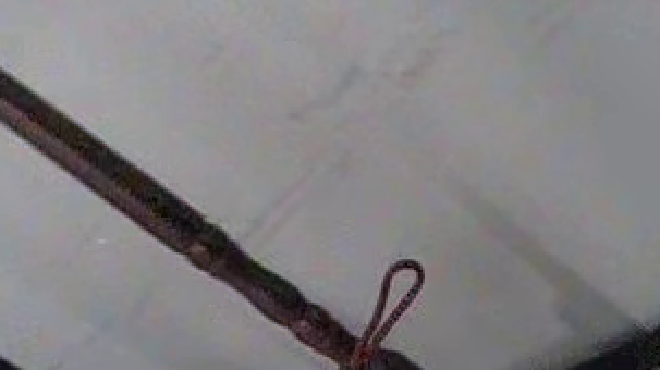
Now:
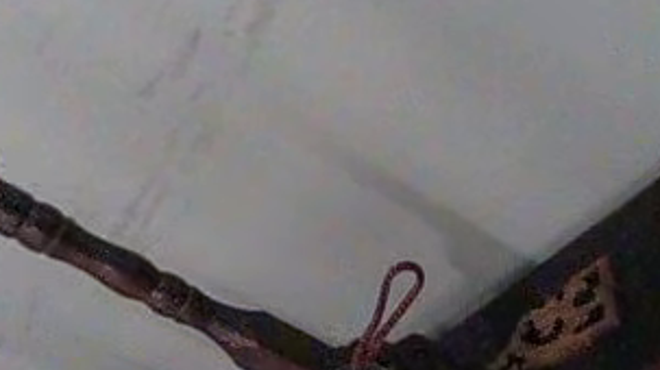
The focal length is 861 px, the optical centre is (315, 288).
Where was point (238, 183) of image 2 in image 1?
[367, 213]
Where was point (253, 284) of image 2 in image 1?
[361, 308]
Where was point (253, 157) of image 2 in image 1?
[386, 191]
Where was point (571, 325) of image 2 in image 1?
out of view
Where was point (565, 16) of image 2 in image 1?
out of view
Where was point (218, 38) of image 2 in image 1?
[376, 76]
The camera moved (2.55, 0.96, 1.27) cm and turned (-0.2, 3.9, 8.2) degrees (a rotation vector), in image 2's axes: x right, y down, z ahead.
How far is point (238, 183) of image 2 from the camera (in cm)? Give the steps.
Same point in image 1: (367, 213)
Lens distortion: small
Without the rotation = (367, 213) rotated by (0.2, -3.9, -8.2) degrees = (297, 208)
Parallax in x = 297 - 238 = 59 px
Pixels from centre = 297 - 315 = -18 px
Depth = (focal length * move right - pixels from centre * move ahead) / parallax = (861 * 2.55 - (-18) * 1.27) / 59 = (2195.55 - (-22.86)) / 59 = 2218.41 / 59 = 37.6 cm
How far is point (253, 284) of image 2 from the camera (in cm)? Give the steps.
Same point in image 1: (361, 308)
Lens distortion: small
Without the rotation = (361, 308) rotated by (0.2, -3.9, -8.2) degrees = (305, 302)
Parallax in x = 305 - 253 = 52 px
Pixels from centre = 305 - 315 = -10 px
Depth = (focal length * move right - pixels from centre * move ahead) / parallax = (861 * 2.55 - (-10) * 1.27) / 52 = (2195.55 - (-12.7)) / 52 = 2208.25 / 52 = 42.5 cm
